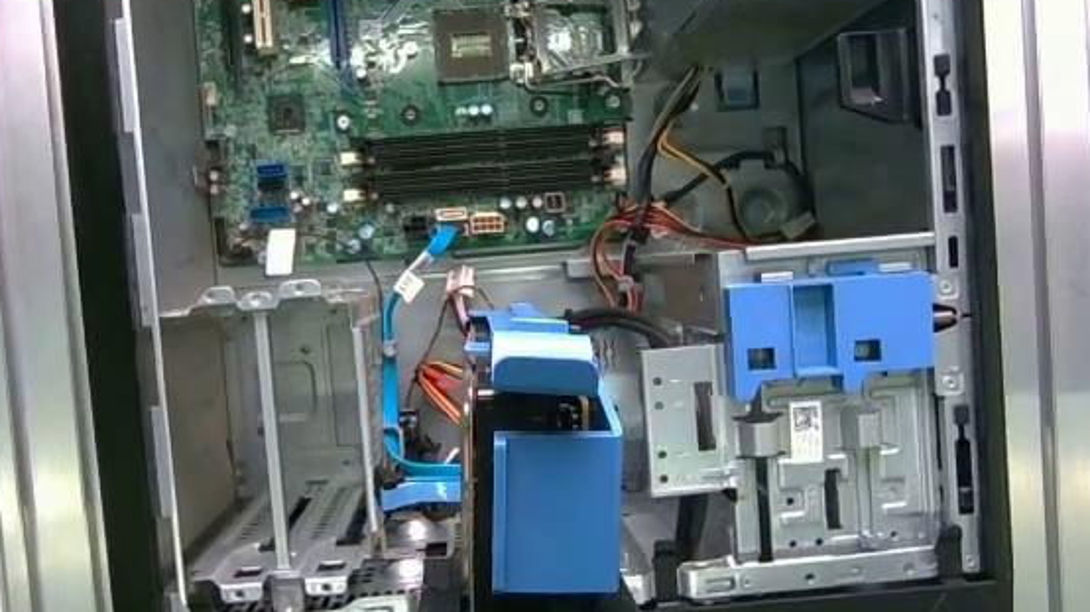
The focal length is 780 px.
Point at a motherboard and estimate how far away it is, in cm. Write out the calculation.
Location: (410, 0)
Opposite edges: (198, 53), (628, 24)
Span in pixels = √((628 − 198)² + (53 − 24)²) = 431 px
Physical span ≈ 24.6 cm
Depth = focal length × physical span ÷ span in pixels = 780 × 24.6 ÷ 431 = 44.5 cm
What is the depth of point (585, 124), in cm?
44.6
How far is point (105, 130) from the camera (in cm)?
29.5
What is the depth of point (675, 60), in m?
0.415
